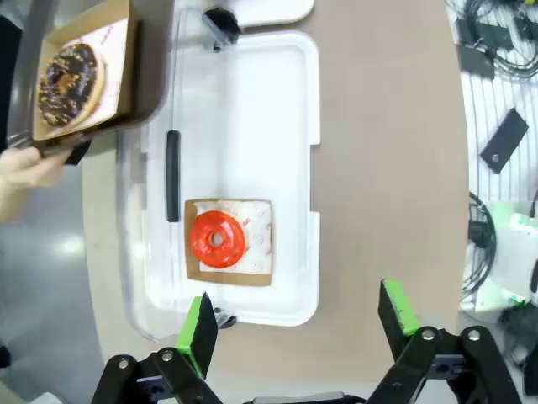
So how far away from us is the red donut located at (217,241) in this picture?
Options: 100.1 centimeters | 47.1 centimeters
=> 47.1 centimeters
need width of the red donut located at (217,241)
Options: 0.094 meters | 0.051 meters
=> 0.094 meters
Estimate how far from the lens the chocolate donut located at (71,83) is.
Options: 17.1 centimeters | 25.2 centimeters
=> 25.2 centimeters
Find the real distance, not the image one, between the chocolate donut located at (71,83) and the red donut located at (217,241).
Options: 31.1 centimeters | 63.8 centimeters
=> 31.1 centimeters
